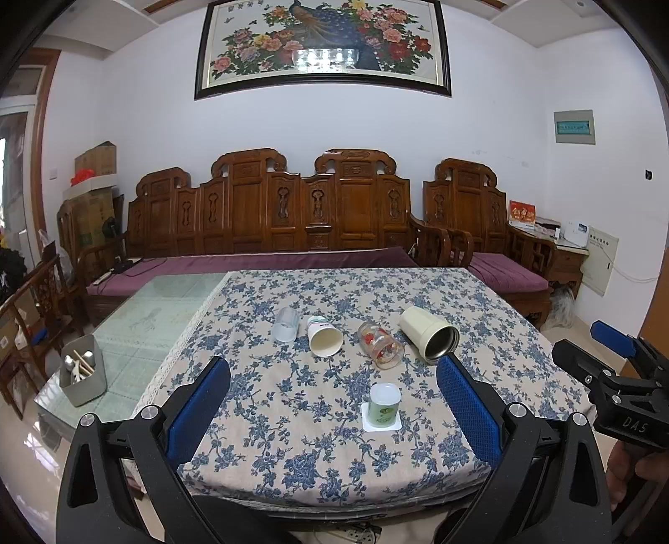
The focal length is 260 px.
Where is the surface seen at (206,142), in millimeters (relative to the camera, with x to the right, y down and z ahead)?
(-887, -989, 1431)

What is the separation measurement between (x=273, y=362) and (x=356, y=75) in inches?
68.92

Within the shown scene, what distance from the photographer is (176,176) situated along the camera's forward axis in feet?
4.831

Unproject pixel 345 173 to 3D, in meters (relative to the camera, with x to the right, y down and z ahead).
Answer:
(0.070, -0.705, 1.531)

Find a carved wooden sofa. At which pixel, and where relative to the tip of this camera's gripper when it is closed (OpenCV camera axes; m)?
(272, 218), offset (-0.393, -0.455, 1.440)

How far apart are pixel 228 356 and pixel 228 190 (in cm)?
135.9

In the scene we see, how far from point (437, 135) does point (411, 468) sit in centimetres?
184.3

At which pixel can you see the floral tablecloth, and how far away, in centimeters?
(293, 440), 34.2 centimeters

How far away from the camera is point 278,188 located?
1.539 metres

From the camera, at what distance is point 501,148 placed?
1448mm

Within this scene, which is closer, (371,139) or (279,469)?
(279,469)

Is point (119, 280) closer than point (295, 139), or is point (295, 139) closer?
point (119, 280)

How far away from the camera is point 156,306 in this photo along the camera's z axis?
708 mm

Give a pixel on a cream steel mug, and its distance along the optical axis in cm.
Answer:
[429,334], 47.3 cm

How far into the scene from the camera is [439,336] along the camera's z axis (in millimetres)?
528

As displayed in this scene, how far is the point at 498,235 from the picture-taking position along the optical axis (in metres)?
1.591

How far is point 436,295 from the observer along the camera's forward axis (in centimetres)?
79.3

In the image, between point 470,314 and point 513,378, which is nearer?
point 513,378

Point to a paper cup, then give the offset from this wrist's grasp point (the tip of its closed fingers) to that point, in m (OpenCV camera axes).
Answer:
(324, 341), offset (-0.020, 0.085, 0.397)

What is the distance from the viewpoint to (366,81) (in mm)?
1306

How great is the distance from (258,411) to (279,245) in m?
1.315

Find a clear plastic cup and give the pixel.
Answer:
(287,324)

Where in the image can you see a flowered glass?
(381, 345)
